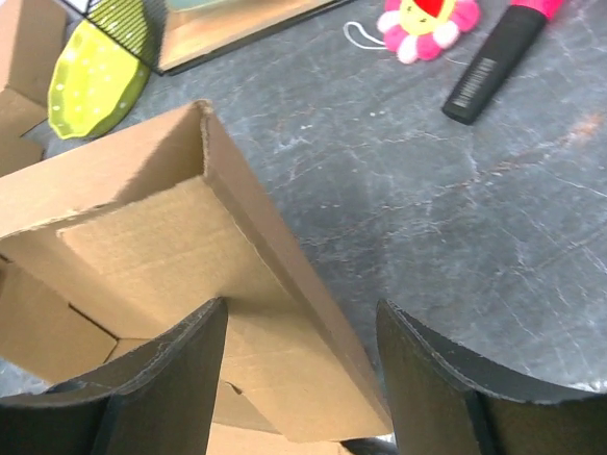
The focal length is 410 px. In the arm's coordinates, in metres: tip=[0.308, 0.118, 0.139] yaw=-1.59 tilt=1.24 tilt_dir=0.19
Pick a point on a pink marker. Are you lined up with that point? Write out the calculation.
Pink marker: pixel (524, 20)
Spot straight below the gripper: (301, 307)
Gap right in the picture ~ 0.095 m
Gap up in the picture ~ 0.177 m
Picture right, in the arm's axes = (cos(yaw), sin(yaw)) = (cos(-1.59), sin(-1.59)) = (-0.019, -1.000)
Picture up, in the arm's axes = (-sin(yaw), cos(yaw)) = (1.000, -0.019)
Move = gap right * picture right + gap up * picture up = 0.095 * (-0.019, -1.000) + 0.177 * (1.000, -0.019) = (0.175, -0.098) m
Target = tip + move = (0.308, 0.118) + (0.175, -0.098) = (0.483, 0.020) m
Distance to move = sqrt(0.175**2 + (-0.098)**2) = 0.201 m
Lined up (within 0.02 m)? 0.201 >= 0.02, so no
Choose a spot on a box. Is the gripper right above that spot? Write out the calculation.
Box: pixel (152, 221)
Spot straight below the gripper: (301, 307)
Gap right in the picture ~ -0.018 m
Gap up in the picture ~ 0.020 m
Picture right, in the arm's axes = (cos(yaw), sin(yaw)) = (cos(-1.59), sin(-1.59)) = (-0.019, -1.000)
Picture up, in the arm's axes = (-sin(yaw), cos(yaw)) = (1.000, -0.019)
Move = gap right * picture right + gap up * picture up = -0.018 * (-0.019, -1.000) + 0.020 * (1.000, -0.019) = (0.020, 0.018) m
Target = tip + move = (0.308, 0.118) + (0.020, 0.018) = (0.328, 0.136) m
Distance to move = sqrt(0.020**2 + 0.018**2) = 0.027 m
Lined up (within 0.02 m)? 0.027 >= 0.02, so no
